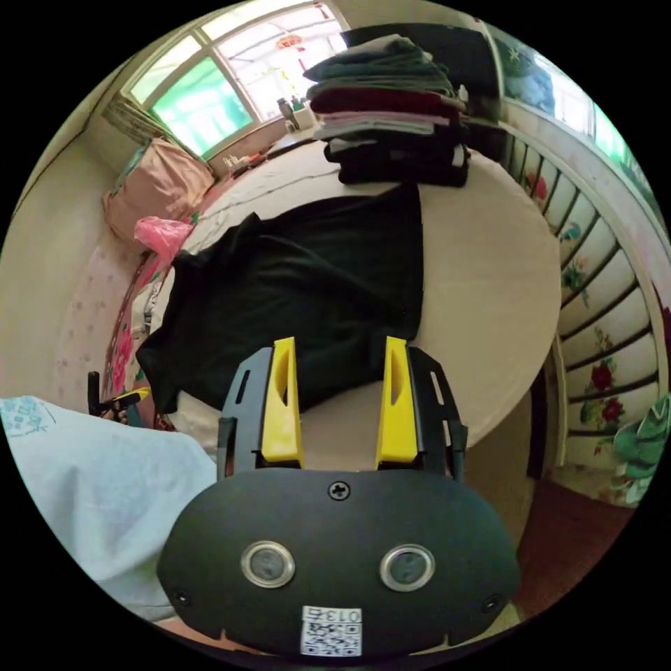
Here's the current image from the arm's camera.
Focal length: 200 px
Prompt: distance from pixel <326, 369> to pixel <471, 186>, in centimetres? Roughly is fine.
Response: 49 centimetres.

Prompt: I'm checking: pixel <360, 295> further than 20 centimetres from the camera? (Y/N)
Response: Y.

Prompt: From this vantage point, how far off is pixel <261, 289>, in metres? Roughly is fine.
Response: 0.34 metres.

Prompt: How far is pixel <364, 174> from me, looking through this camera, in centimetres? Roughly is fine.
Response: 36 centimetres.

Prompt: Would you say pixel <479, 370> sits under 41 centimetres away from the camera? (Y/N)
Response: Y.

